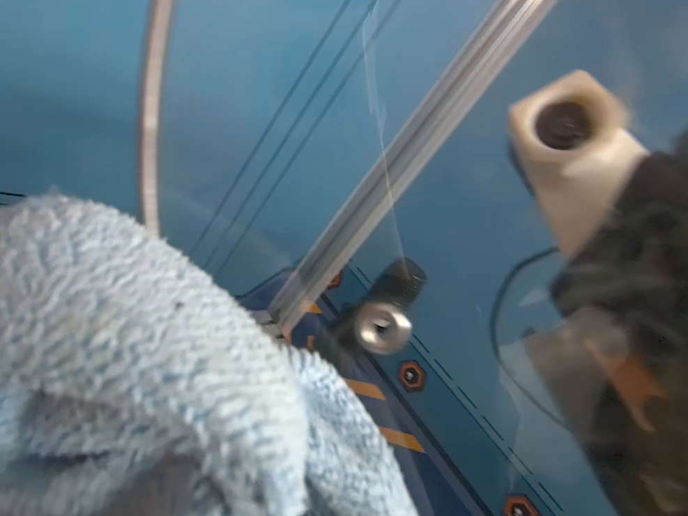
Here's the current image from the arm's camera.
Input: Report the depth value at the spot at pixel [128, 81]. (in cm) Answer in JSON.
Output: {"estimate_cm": 37.5}
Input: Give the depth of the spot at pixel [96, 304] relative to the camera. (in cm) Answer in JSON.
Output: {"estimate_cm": 6.7}
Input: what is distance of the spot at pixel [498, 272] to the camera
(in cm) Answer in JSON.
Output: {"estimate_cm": 69.8}
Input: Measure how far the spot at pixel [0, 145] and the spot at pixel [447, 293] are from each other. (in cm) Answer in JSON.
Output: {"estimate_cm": 59.7}
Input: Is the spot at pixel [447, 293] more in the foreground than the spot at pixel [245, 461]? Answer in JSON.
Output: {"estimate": false}
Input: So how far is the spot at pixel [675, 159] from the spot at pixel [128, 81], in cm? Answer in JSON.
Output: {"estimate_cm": 39.1}
